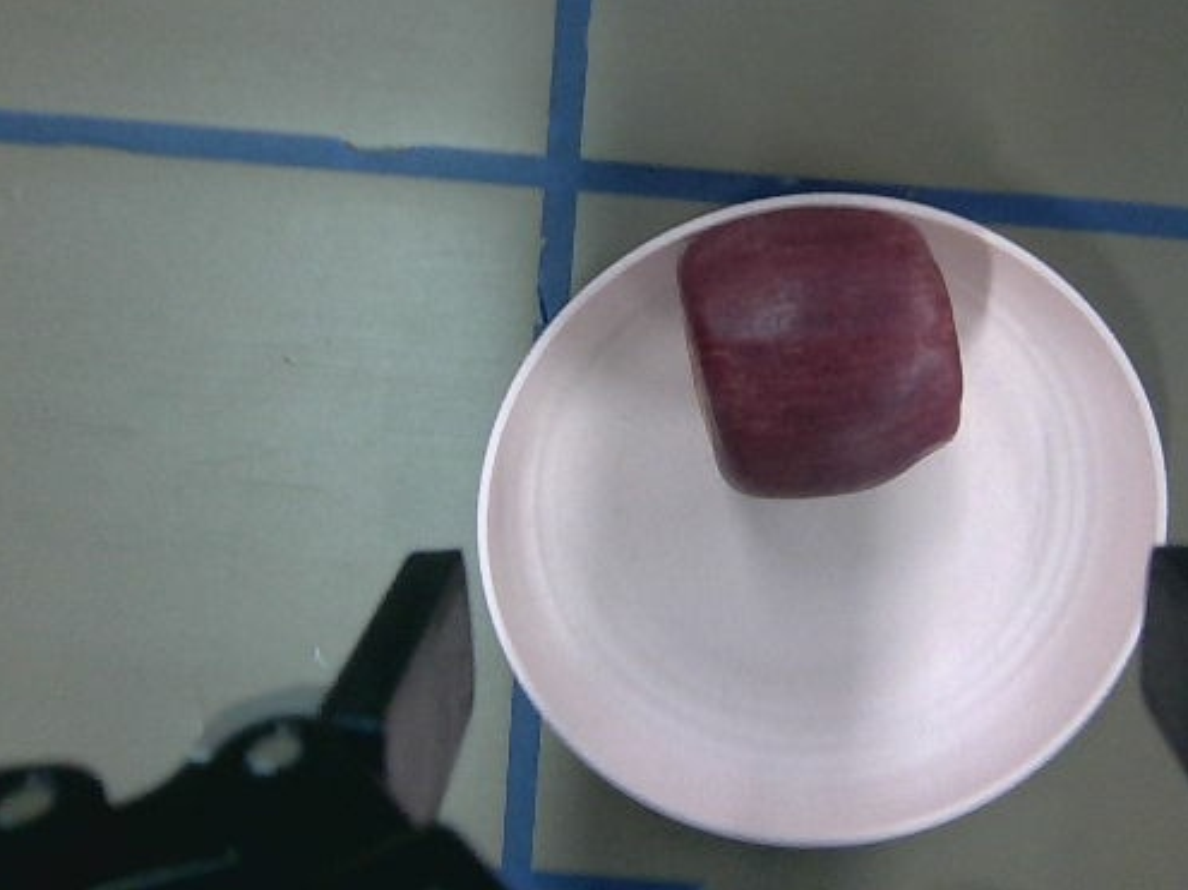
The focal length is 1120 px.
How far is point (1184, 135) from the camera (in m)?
0.324
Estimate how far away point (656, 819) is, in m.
0.374
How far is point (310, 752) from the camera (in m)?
0.101
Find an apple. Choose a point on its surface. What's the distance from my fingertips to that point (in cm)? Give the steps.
Where the fingertips would meet: at (803, 585), depth ≈ 15.9 cm
Apple: at (824, 353), depth ≈ 25.5 cm
Forward = object depth - fingertip depth = 25.5 - 15.9 = 9.6 cm
Right of the fingertips ≈ 1.2 cm
Down from the fingertips ≈ -2.9 cm
Total distance = √(forward² + right² + down²) = √(9.6² + 1.2² + (-2.9)²) = 10.1 cm
